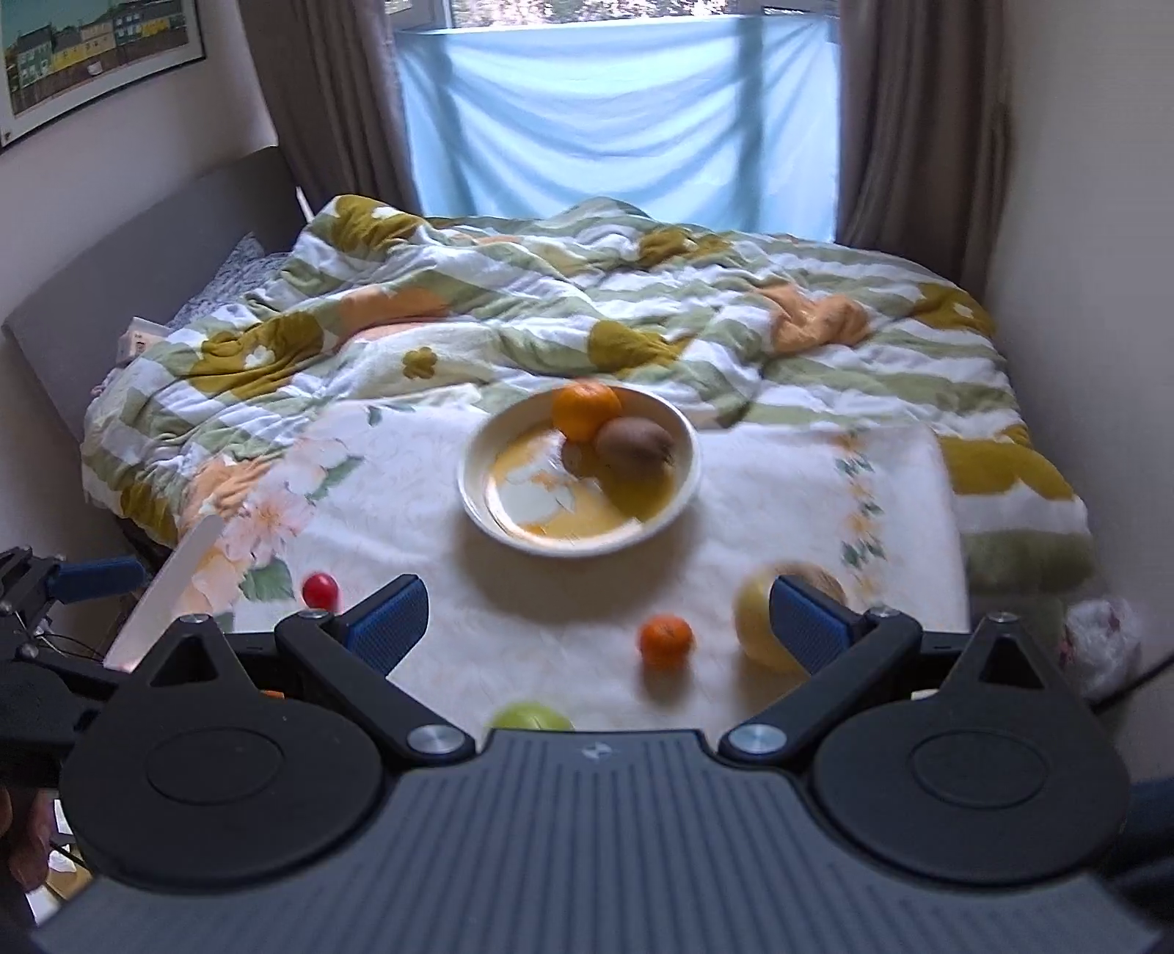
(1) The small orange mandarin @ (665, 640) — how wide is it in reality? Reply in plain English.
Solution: 3.4 centimeters wide.
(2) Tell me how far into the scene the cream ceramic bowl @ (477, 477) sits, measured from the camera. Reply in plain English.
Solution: Roughly 44.4 centimeters.
